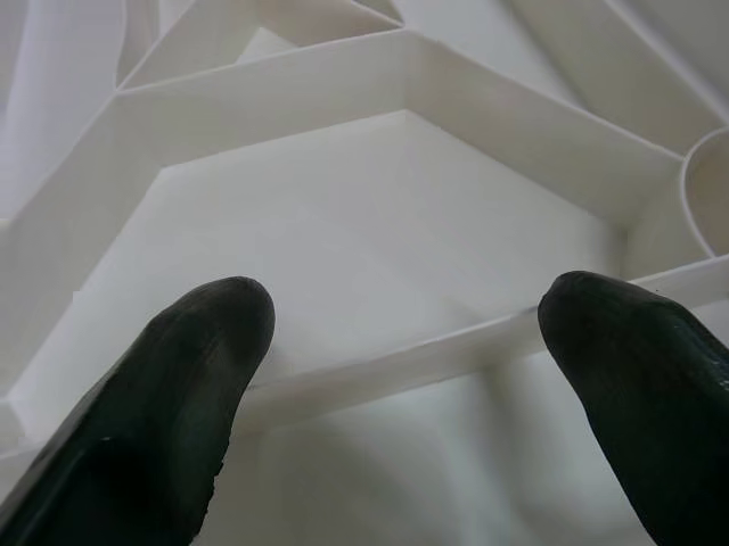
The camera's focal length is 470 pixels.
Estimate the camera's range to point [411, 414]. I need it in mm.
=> about 118 mm
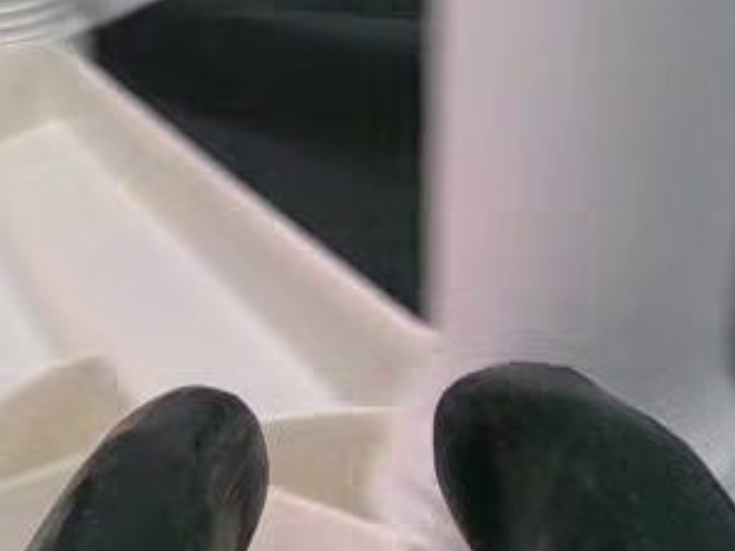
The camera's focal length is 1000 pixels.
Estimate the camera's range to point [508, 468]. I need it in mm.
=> about 85 mm
